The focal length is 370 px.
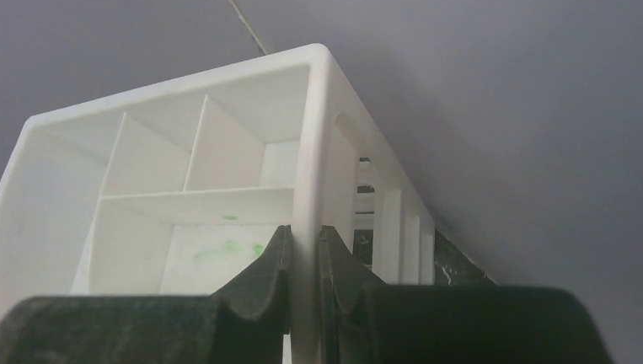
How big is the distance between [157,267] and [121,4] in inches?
12.19

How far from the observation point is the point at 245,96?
0.625 feet

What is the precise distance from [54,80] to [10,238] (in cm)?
24.6

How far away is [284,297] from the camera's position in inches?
3.58

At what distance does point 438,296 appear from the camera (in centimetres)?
3.4

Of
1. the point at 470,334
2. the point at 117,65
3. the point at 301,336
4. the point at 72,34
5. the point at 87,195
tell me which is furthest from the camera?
the point at 117,65

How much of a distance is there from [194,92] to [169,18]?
0.297 m

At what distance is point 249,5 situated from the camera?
1.393 ft

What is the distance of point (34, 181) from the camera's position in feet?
0.781

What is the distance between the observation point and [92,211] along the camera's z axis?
266 mm

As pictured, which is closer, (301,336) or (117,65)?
(301,336)

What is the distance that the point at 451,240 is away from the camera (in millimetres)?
416

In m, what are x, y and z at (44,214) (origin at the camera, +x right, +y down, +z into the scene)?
(-0.188, 0.022, 0.240)

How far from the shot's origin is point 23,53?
360mm

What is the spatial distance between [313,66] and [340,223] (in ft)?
0.225

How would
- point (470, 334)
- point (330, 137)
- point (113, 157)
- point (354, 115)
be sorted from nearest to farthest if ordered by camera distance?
point (470, 334) < point (330, 137) < point (354, 115) < point (113, 157)

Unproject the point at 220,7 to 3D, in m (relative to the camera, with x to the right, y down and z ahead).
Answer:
(-0.127, -0.220, 0.457)

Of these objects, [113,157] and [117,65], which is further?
[117,65]

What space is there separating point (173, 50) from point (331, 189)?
15.56 inches

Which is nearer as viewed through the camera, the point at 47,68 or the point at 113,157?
the point at 113,157

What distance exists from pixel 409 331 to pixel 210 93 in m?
0.183

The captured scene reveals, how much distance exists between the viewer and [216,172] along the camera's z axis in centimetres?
19.8

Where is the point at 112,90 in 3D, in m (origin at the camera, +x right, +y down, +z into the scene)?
(-0.257, -0.112, 0.442)
